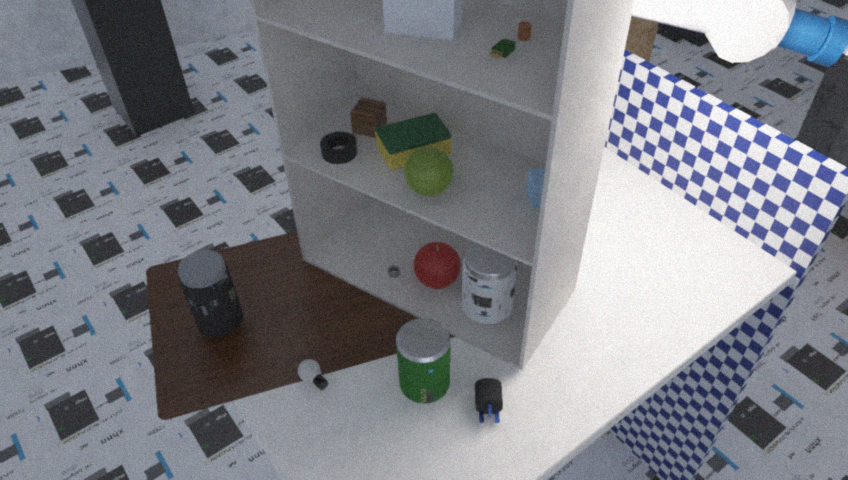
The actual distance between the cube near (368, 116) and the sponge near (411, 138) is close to 8.2 cm.
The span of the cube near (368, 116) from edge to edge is 5.7 cm.
